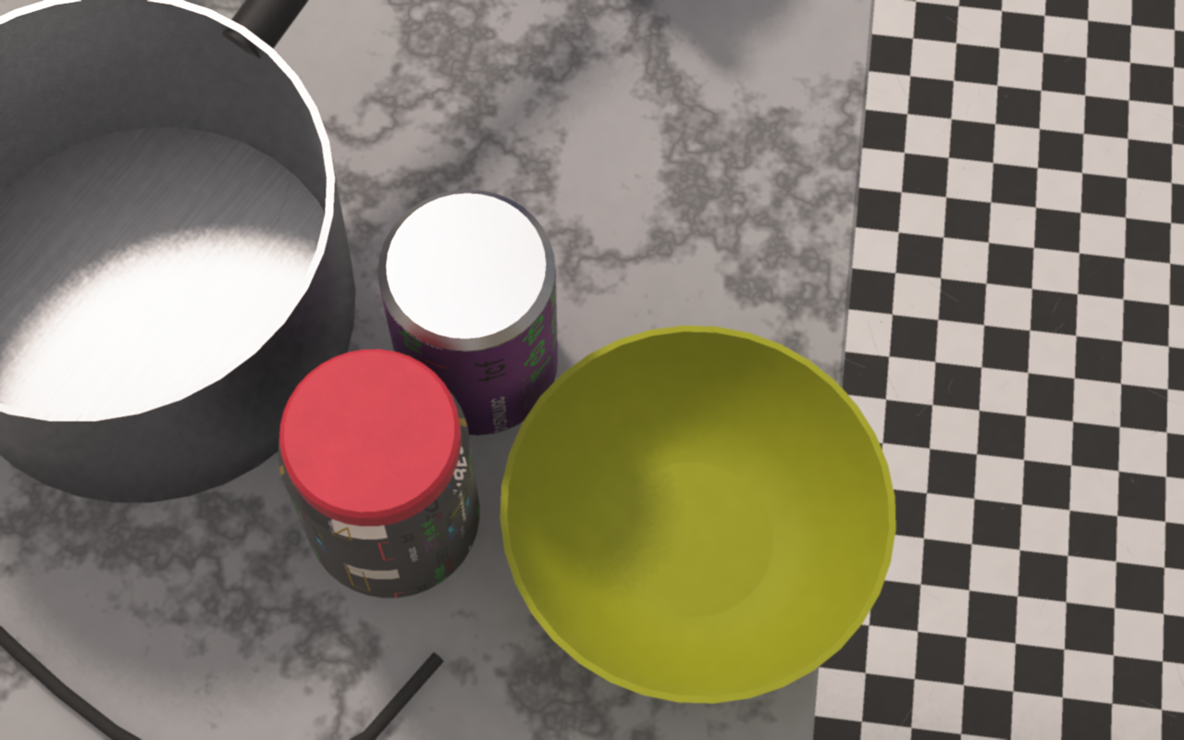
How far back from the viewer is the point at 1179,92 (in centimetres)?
193.4

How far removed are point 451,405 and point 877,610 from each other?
39.78 inches

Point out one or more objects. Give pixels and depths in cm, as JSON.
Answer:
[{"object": "can", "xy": [474, 302], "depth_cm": 82.0}]

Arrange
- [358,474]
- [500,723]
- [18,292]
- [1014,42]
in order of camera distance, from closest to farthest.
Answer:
[358,474] → [500,723] → [18,292] → [1014,42]

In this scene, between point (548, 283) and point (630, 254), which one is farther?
point (630, 254)

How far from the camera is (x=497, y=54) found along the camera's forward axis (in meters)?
0.99

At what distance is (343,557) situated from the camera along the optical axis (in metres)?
0.83

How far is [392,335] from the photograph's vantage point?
2.801 feet

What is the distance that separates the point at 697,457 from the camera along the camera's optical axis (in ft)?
2.98

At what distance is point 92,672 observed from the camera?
2.865ft

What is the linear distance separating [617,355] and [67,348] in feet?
0.85

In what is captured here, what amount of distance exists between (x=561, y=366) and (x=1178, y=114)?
1.18 metres

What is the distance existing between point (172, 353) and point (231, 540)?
9.5cm

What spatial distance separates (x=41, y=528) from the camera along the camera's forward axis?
898 mm

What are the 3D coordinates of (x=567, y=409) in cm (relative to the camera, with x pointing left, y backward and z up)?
(1.1, -88.2, -1.7)

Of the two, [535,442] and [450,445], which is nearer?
[450,445]

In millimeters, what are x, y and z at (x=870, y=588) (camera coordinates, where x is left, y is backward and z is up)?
(-118, -841, -92)

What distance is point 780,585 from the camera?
0.88 meters
